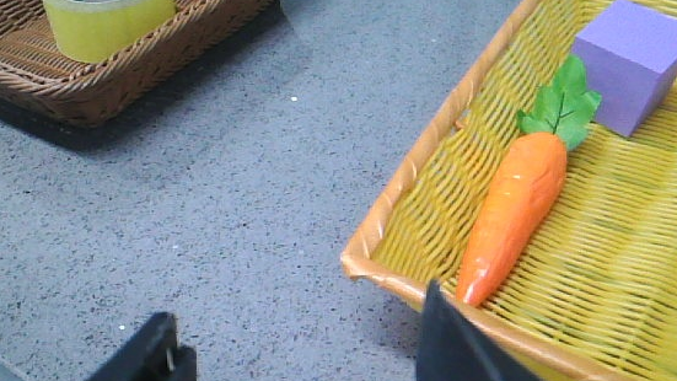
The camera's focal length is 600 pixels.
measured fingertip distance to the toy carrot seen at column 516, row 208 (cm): 26.2
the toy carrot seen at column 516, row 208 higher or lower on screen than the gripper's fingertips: higher
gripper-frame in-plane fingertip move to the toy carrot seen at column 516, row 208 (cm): 12.4 to the right, then 6.2 down
